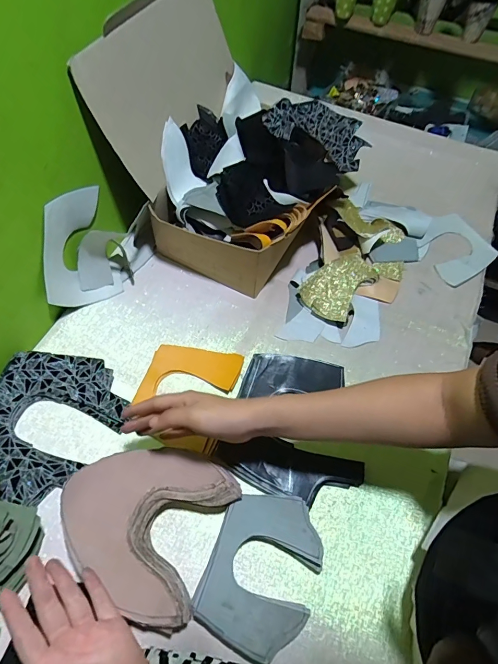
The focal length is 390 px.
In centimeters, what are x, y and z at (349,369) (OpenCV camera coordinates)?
(15.1, 5.6, 58.6)

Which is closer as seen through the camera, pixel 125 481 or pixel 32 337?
pixel 125 481

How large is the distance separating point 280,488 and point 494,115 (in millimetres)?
1135

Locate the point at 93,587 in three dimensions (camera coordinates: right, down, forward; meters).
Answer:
(-0.140, 0.229, 0.350)

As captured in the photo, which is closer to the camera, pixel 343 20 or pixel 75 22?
pixel 75 22

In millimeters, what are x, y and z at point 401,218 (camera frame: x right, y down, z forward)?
(272, -202, 694)

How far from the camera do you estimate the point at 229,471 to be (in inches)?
19.58

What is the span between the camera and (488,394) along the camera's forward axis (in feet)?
1.00

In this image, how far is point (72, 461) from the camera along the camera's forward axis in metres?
0.49

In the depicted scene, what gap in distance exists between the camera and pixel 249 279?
1.977 feet

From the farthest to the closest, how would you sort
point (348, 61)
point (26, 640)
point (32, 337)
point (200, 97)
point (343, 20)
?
point (348, 61) > point (343, 20) > point (200, 97) > point (32, 337) > point (26, 640)

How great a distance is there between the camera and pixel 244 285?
0.62 m

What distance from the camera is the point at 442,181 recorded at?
2.719 feet

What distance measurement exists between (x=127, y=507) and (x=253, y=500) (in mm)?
146

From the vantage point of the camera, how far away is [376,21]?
0.86 m

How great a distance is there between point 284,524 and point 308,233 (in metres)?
0.47

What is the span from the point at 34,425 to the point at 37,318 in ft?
0.51

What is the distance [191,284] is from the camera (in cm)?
64.5

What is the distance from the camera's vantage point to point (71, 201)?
53.5 cm

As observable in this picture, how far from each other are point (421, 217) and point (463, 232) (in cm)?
8.4

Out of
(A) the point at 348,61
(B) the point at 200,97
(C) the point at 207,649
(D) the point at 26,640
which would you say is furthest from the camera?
(A) the point at 348,61

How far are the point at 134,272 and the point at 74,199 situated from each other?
148 millimetres

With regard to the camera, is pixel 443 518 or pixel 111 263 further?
pixel 111 263
